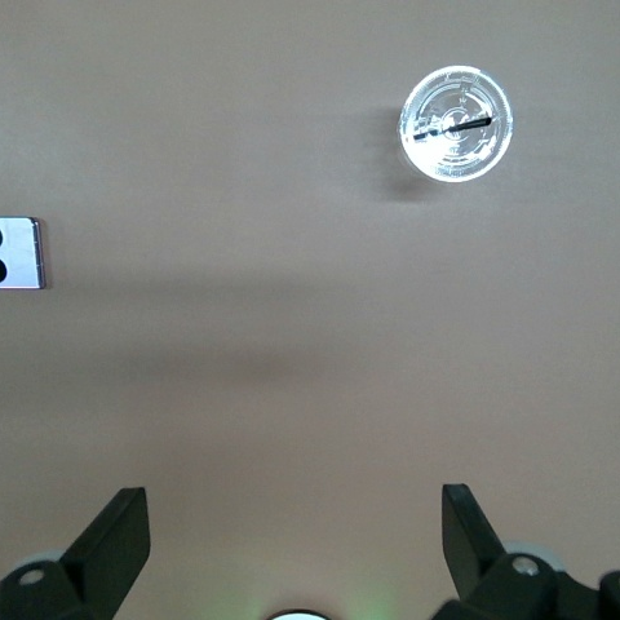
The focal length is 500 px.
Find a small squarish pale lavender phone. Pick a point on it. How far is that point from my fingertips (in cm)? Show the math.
Where the fingertips would meet: at (295, 494), depth ≈ 16.4 cm
Small squarish pale lavender phone: at (8, 242), depth ≈ 58.8 cm
Ahead = object depth - fingertip depth = 58.8 - 16.4 = 42.4 cm
Right of the fingertips ≈ -36.9 cm
Down from the fingertips ≈ -14.3 cm
Total distance = sqrt(ahead^2 + right^2 + down^2) = sqrt(42.4^2 + (-36.9)^2 + (-14.3)^2) = 58.0 cm
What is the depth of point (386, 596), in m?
0.683
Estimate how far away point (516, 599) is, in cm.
9.4
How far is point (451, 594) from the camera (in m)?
0.679
